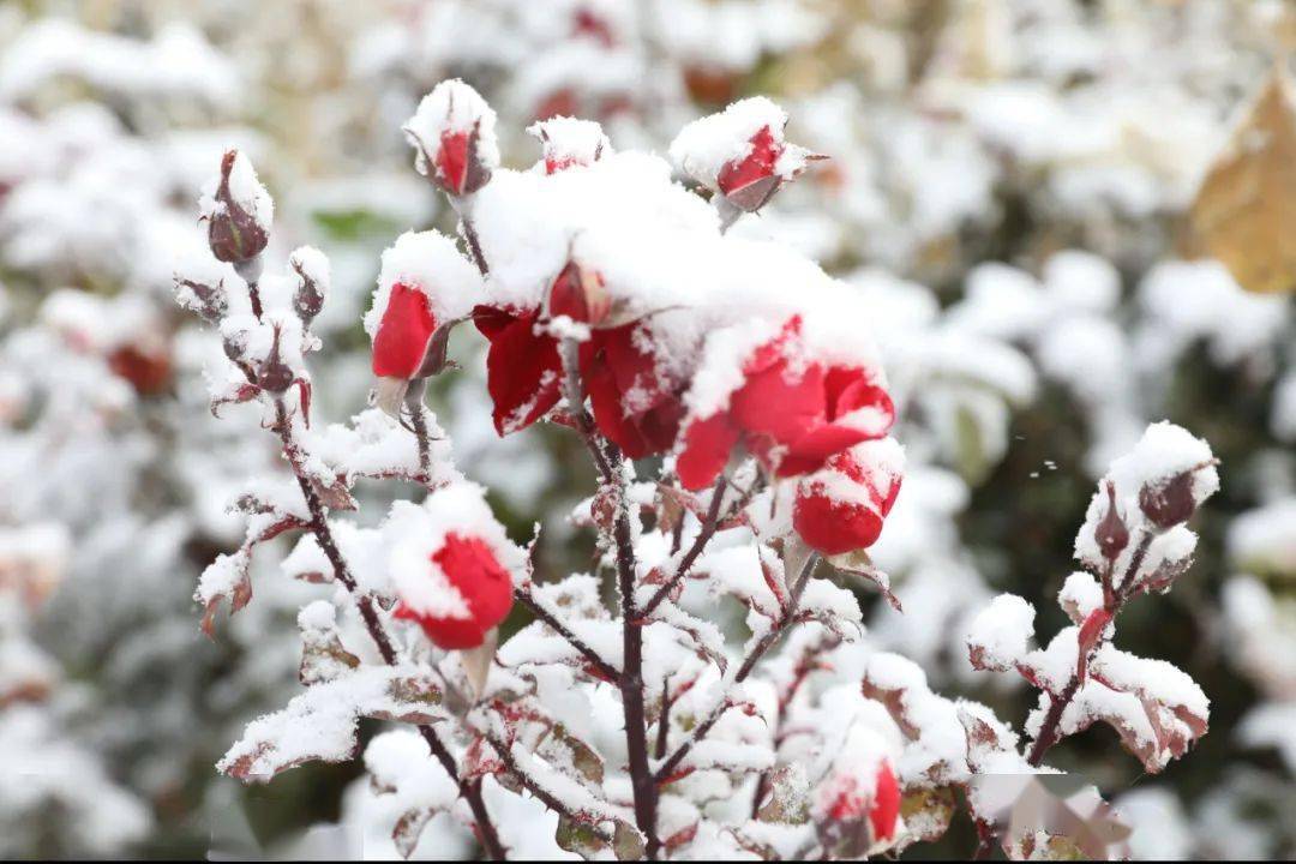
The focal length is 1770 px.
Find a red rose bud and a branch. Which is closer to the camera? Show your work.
Red rose bud: pixel (749, 159), depth ≈ 51.0 cm
Branch: pixel (742, 672), depth ≈ 57.5 cm
Comparison: 51.0 < 57.5
Answer: red rose bud
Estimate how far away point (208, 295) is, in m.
0.550
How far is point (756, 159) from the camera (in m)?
0.510
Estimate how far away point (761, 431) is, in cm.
46.6
